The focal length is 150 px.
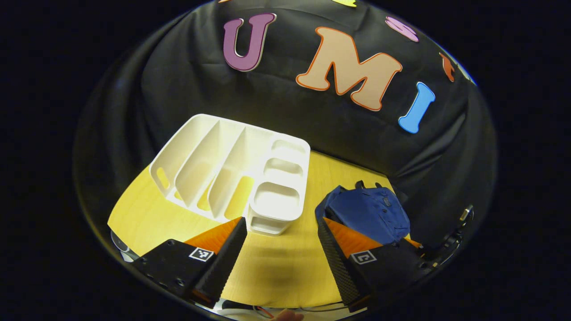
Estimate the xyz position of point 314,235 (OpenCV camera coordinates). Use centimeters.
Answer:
(8.8, 24.5, 38.0)

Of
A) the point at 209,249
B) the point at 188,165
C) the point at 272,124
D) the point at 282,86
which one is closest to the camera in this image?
the point at 209,249

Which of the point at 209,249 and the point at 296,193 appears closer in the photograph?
the point at 209,249

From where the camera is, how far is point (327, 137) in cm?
59.9

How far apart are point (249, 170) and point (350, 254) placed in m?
0.442

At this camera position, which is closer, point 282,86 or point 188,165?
point 188,165

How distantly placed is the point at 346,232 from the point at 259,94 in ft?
1.781

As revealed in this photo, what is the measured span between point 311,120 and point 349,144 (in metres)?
0.227

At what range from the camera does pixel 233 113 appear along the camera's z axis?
0.561 m

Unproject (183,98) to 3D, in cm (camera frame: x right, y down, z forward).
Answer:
(-46.3, -33.8, 45.4)

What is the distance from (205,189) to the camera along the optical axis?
38.1cm

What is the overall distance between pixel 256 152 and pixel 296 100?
10.51 inches

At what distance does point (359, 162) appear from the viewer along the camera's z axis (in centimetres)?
68.7

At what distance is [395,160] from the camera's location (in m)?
0.613

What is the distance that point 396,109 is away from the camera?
39.6cm

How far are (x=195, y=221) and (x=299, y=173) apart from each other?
0.321 m

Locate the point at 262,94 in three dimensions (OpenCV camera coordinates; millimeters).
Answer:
(-86, -296, 474)

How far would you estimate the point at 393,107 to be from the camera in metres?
0.399

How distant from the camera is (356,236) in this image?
96mm

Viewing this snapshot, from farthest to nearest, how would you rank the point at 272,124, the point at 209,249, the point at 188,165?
the point at 272,124, the point at 188,165, the point at 209,249

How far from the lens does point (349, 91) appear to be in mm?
403

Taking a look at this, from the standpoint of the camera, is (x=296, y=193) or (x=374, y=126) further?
(x=374, y=126)

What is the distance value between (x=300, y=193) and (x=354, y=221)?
238mm
